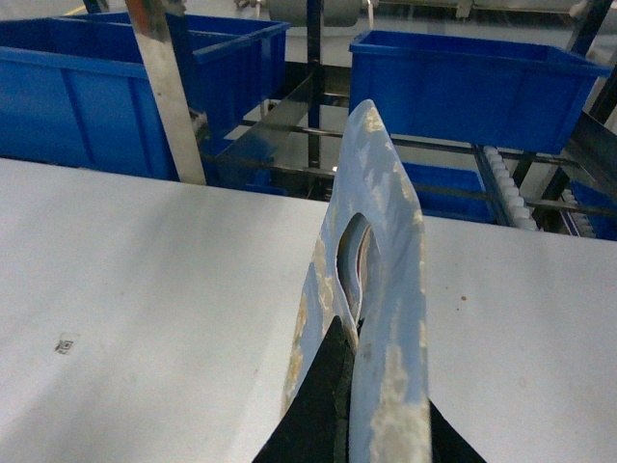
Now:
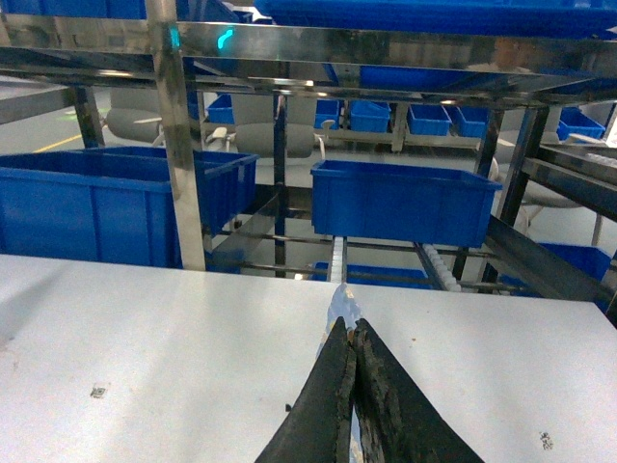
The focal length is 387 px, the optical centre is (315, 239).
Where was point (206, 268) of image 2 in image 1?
[207, 181]
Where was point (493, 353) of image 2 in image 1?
[569, 325]
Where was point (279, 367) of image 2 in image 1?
[283, 326]
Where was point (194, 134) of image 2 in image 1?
out of view
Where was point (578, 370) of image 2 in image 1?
out of view
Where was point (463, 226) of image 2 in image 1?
[541, 126]
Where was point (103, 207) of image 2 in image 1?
[81, 98]
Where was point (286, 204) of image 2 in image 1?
[322, 88]
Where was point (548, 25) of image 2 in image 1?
out of view
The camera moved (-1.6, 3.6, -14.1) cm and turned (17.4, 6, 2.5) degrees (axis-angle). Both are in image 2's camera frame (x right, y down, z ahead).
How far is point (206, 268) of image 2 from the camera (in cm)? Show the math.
Same point in image 1: (207, 181)
Lens distortion: small
Corrected for the turn = (207, 181) rotated by (-17.4, -6, -2.5) degrees = (161, 305)
Parallax in x = 161 - 206 = -45 px
Pixels from centre = 161 - 315 = -154 px
Depth = (focal length * move right - pixels from centre * move ahead) / parallax = (387 * (-1.6) - (-154) * (-14.1)) / (-45) = (-619.2 - 2171.4) / (-45) = -2790.6 / (-45) = 62.0 cm
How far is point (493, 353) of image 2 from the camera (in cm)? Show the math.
Same point in image 1: (569, 325)
Lens distortion: small
Corrected for the turn = (569, 325) rotated by (-17.4, -6, -2.5) degrees = (546, 440)
Parallax in y = 440 - 353 = 87 px
Pixels from centre = 440 - 239 = 201 px
Depth = (focal length * move down - pixels from centre * move ahead) / parallax = (387 * 3.6 - 201 * (-14.1)) / 87 = (1393.2 - (-2834.1)) / 87 = 4227.3 / 87 = 48.6 cm
